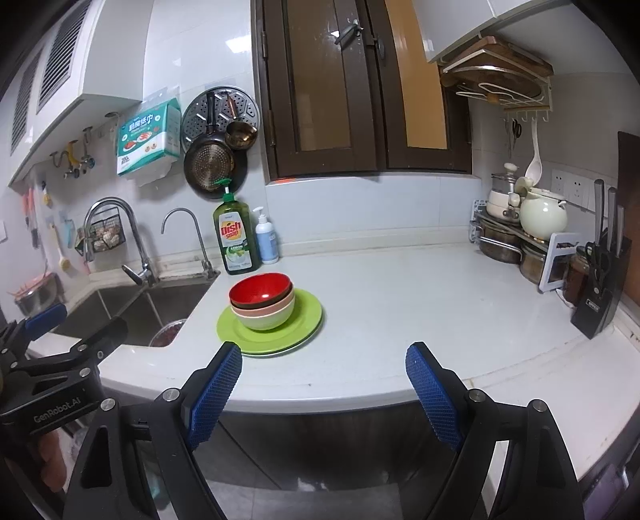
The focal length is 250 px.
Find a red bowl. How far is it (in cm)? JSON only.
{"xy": [259, 291], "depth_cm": 49.6}
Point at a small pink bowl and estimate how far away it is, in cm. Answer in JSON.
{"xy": [250, 313], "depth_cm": 41.4}
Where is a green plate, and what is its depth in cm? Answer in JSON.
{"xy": [305, 318], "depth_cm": 47.7}
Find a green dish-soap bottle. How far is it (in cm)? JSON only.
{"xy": [232, 217], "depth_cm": 65.5}
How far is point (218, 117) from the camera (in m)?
0.610
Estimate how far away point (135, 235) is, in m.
0.678
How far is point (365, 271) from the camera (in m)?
0.674
